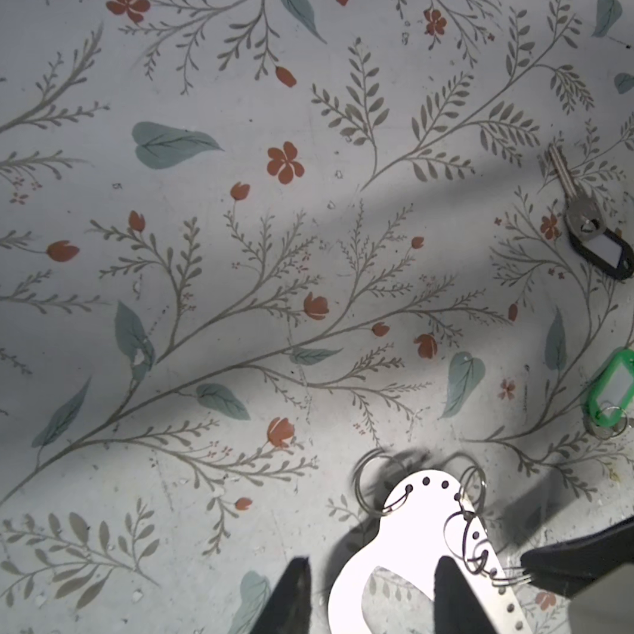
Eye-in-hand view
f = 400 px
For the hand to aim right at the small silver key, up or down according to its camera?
up

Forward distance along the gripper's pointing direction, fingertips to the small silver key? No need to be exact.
~7 inches

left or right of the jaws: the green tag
right

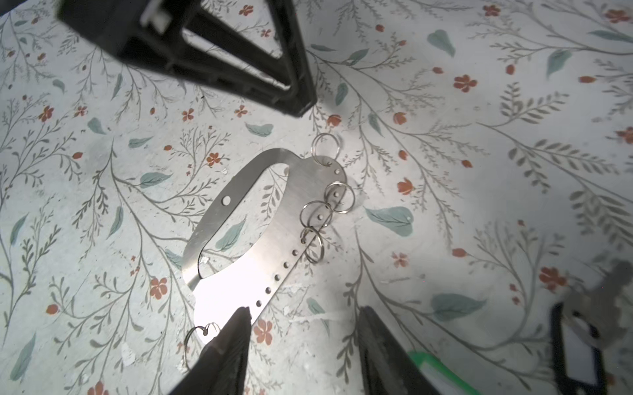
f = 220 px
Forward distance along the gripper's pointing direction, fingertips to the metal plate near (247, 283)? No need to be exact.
~2 inches

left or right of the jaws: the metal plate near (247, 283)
left

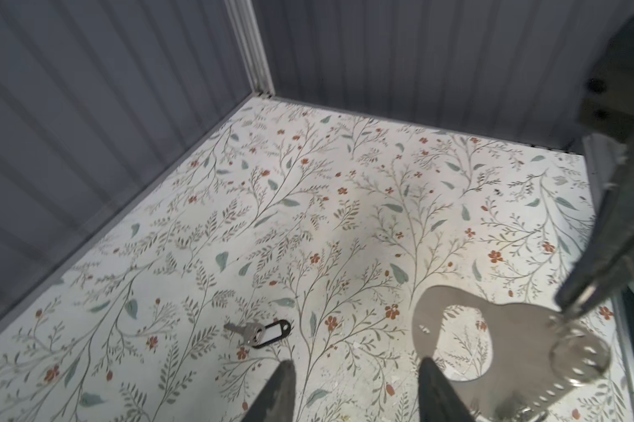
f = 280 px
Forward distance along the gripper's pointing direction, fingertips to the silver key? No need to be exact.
~7 inches

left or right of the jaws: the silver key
left

